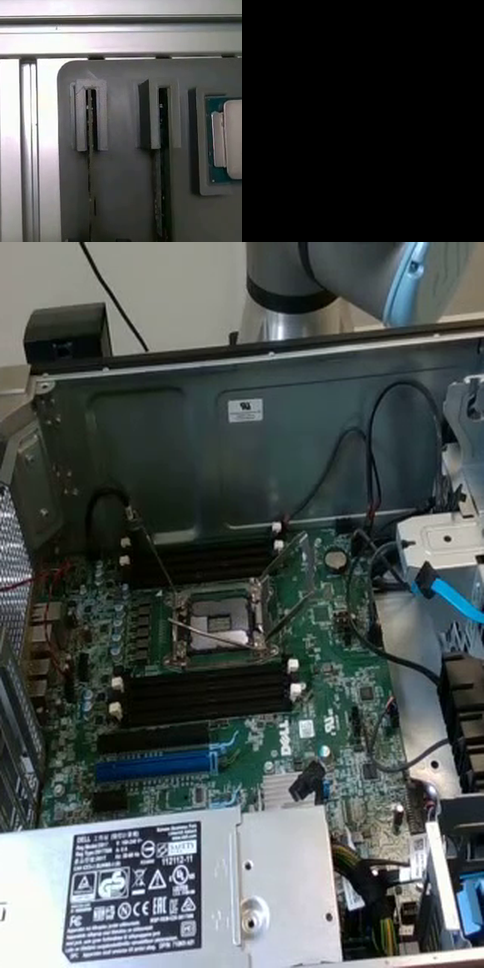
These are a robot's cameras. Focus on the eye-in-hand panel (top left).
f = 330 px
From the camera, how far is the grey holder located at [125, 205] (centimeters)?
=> 18.3 centimeters
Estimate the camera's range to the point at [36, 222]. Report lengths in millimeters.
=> 184 millimeters
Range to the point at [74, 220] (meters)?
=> 0.178 meters
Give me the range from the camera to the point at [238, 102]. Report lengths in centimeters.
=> 18.2 centimeters
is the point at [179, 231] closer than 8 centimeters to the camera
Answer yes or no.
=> No
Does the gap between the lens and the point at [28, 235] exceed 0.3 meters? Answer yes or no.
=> No
